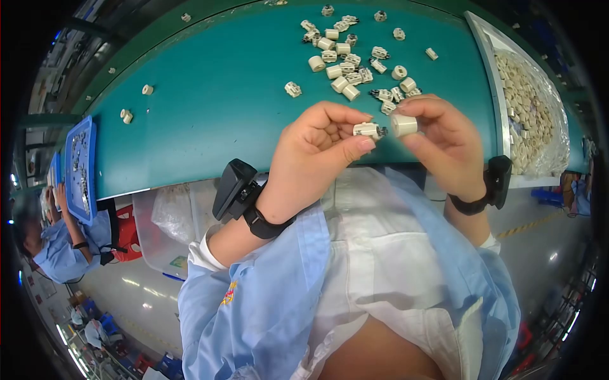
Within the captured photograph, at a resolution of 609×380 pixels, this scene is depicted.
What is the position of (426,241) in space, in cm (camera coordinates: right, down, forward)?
(11.7, 4.3, 16.4)

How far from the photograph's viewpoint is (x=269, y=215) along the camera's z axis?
19.2 cm

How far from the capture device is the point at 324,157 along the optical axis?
0.16 meters

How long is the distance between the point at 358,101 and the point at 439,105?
6.27 inches

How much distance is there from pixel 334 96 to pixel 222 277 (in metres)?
0.29

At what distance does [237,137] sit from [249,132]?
22mm

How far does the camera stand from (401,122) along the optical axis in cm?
13.8

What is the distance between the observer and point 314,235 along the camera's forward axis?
18.1 cm

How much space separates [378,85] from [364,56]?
0.174 feet

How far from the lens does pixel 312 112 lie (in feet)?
0.49

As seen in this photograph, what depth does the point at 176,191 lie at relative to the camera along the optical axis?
86.5 centimetres

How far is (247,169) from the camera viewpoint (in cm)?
19.1

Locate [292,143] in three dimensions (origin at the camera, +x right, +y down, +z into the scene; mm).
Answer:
(-13, -45, 155)

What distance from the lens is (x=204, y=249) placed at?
264 millimetres

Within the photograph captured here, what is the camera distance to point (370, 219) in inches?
7.83

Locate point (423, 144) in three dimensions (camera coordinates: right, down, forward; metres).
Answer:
(0.098, -0.046, 0.141)
